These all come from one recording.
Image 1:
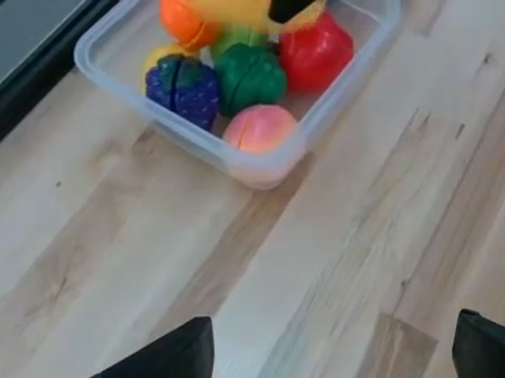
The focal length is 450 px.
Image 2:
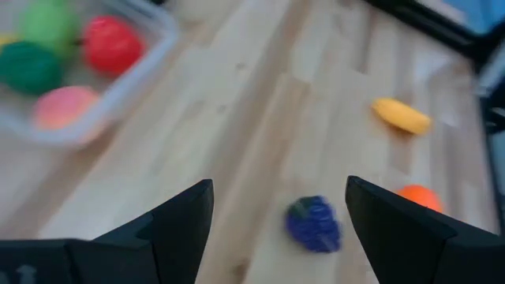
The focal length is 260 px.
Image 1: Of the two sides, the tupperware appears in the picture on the left.
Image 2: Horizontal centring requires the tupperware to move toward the right.
